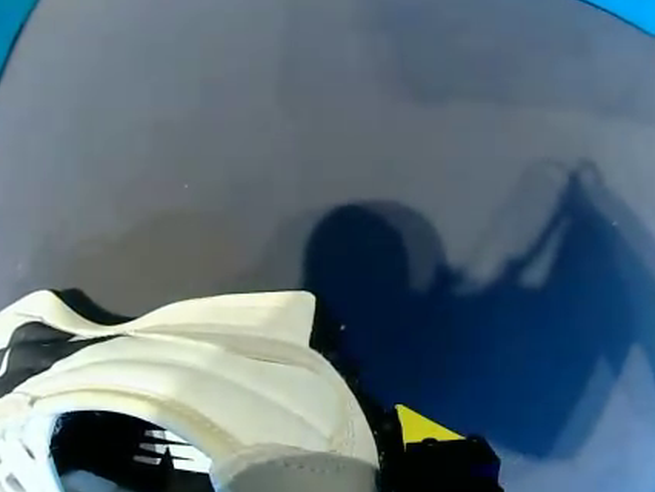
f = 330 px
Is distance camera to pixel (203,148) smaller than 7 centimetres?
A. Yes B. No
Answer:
B
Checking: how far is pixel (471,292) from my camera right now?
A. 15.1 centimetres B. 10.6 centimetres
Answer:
A
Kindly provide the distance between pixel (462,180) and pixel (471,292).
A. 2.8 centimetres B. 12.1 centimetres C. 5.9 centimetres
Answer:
C
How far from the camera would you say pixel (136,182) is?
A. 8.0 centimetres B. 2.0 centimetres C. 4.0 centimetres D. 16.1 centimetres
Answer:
D
